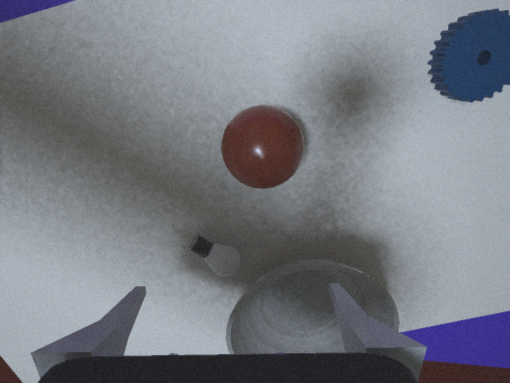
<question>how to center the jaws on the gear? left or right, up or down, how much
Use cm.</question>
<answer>11.3 right, then 11.1 up</answer>
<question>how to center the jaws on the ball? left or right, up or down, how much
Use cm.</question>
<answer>1.2 right, then 7.0 up</answer>
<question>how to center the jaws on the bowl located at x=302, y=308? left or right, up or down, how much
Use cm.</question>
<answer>4.4 right, then 6.1 down</answer>
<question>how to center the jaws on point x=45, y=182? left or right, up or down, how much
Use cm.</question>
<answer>11.8 left, then 3.9 up</answer>
